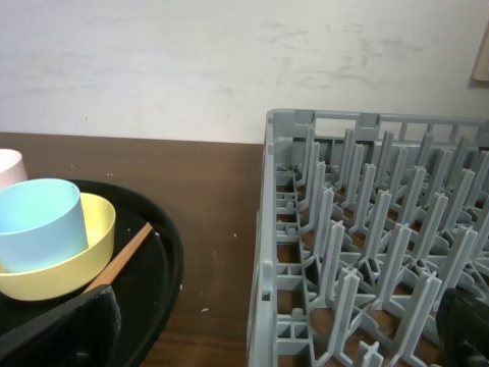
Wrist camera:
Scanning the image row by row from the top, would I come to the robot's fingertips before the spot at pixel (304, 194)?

no

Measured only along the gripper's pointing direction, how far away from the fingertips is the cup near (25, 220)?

17.9 cm

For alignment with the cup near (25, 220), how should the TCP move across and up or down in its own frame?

left by 22.3 cm and down by 8.2 cm

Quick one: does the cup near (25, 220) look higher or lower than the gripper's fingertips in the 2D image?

higher

